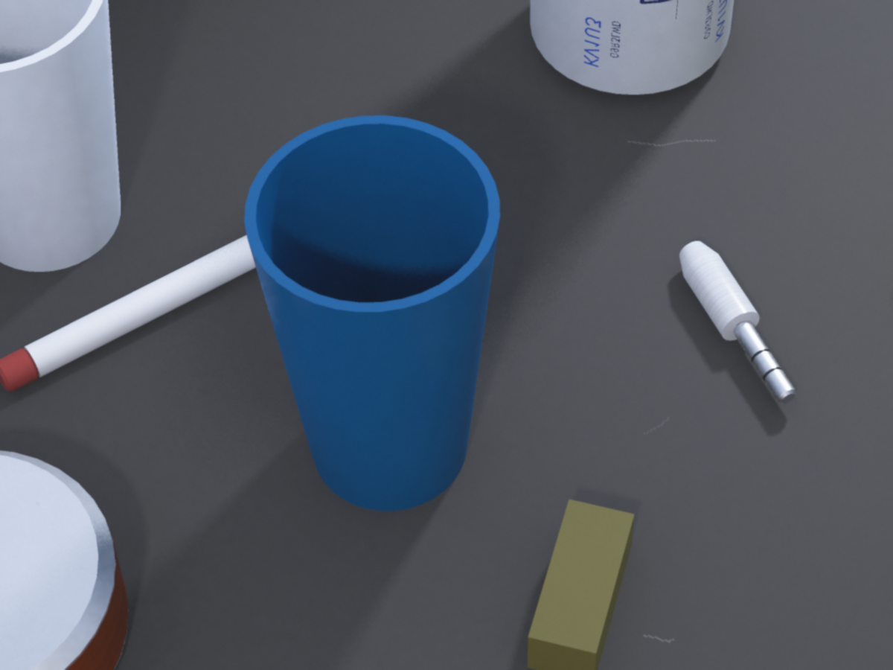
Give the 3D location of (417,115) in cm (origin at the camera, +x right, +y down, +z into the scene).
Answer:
(-1.0, -7.4, 73.7)

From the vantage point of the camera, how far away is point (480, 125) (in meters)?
0.734

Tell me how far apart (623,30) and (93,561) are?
0.250 meters

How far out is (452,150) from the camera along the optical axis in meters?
0.583

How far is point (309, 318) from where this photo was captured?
1.835 feet

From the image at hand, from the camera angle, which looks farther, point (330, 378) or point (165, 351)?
point (165, 351)

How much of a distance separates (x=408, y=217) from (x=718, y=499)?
0.126 meters

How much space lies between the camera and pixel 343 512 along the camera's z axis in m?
0.643

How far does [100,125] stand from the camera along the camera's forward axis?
66.1 centimetres

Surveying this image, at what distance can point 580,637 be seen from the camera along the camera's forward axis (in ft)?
1.959

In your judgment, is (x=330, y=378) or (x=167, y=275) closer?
(x=330, y=378)

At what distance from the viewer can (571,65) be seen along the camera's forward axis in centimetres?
73.2

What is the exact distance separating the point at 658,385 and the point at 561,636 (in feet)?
0.338

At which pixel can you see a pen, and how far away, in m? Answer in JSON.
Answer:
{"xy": [125, 314], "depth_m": 0.677}

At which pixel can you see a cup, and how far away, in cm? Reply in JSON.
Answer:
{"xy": [378, 245], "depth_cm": 62.2}

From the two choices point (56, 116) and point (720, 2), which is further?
point (720, 2)

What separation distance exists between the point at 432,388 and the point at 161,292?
0.128 m

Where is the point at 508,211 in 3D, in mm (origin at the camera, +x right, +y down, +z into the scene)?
(20, -40, 711)

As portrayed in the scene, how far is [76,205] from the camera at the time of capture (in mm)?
677
